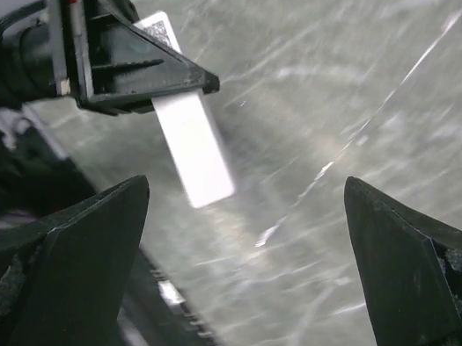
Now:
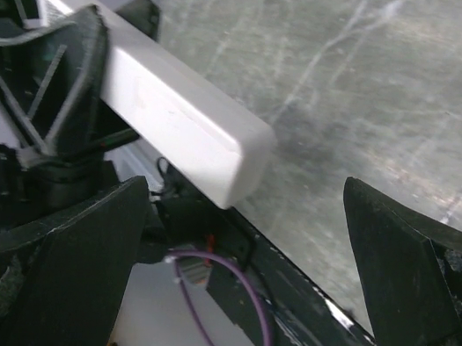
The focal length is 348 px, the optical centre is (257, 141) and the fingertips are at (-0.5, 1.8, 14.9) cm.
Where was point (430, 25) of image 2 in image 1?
[302, 96]
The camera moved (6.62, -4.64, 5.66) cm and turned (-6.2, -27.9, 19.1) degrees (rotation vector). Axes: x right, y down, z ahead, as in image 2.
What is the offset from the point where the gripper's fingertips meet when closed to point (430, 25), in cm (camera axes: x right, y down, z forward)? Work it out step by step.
Match in image 1: (302, 96)
Lens distortion: small
Without the rotation = (302, 96) rotated by (6.2, 27.9, -19.1) degrees = (472, -4)
Shift in x = 472 - 430 = 42 px
Pixels from centre = 472 - 257 = 215 px
Depth = (focal length × move right - pixels from centre × move ahead) / shift = (348 × 6.62 - 215 × 5.66) / 42 = (2303.76 - 1216.9) / 42 = 1086.86 / 42 = 25.9 cm
Right of the camera ≈ 13.1 cm
Down from the camera ≈ -8.8 cm
Offset = (right, down, depth) - fingertips = (13.1, -8.8, 25.9) - (-0.5, 1.8, 14.9) = (13.6, -10.6, 11.0) cm
Between the fingers? no
